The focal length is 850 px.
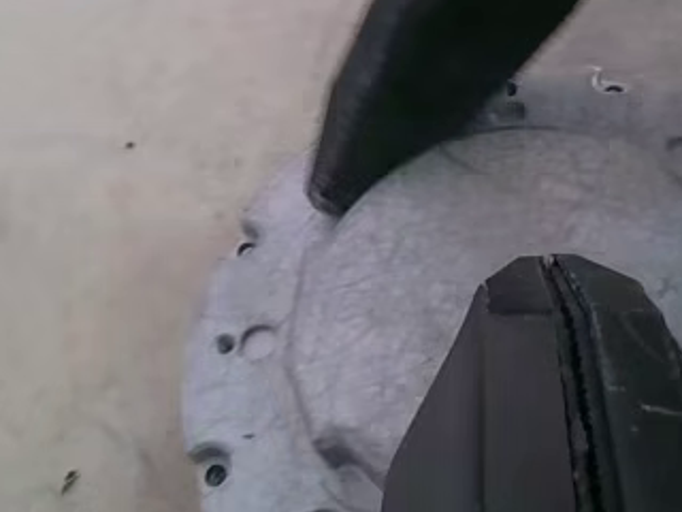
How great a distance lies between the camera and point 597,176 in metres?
0.12

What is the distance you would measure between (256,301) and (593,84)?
0.216 feet

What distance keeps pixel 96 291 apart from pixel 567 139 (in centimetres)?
10.0

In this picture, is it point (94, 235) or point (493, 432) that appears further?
point (94, 235)

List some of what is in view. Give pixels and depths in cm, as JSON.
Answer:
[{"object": "lid", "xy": [433, 316], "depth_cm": 11.8}]

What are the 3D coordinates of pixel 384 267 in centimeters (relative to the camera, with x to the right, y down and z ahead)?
(0.7, 0.2, 12.5)

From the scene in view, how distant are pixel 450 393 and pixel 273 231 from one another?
7.5 cm

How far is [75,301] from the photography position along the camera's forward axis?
0.18m

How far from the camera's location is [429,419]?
7.4 centimetres

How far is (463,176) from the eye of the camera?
0.431 feet

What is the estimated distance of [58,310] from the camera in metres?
0.18

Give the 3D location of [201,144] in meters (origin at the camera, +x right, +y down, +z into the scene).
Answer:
(-0.030, -0.025, 0.192)

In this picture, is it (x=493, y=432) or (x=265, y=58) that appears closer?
(x=493, y=432)

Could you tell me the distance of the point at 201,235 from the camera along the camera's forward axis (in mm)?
178

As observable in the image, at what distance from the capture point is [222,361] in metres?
0.13

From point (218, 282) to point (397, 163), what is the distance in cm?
3.5

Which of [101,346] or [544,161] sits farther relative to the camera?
[101,346]

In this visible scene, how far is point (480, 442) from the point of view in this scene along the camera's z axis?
0.209 feet
